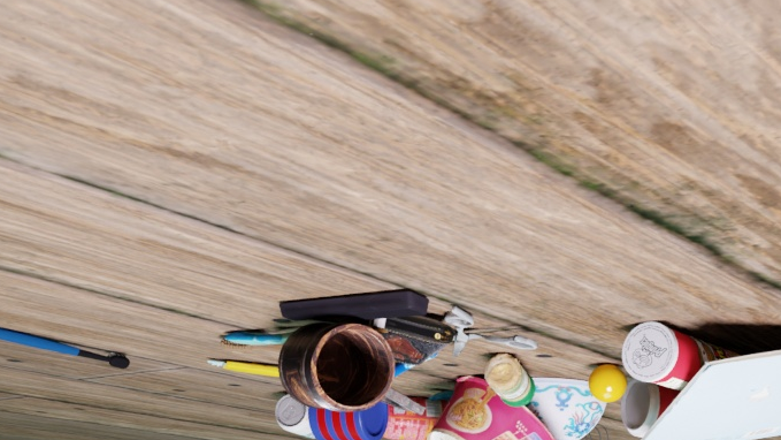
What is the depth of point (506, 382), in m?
1.104
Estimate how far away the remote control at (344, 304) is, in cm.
88.5
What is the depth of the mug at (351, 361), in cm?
93.8
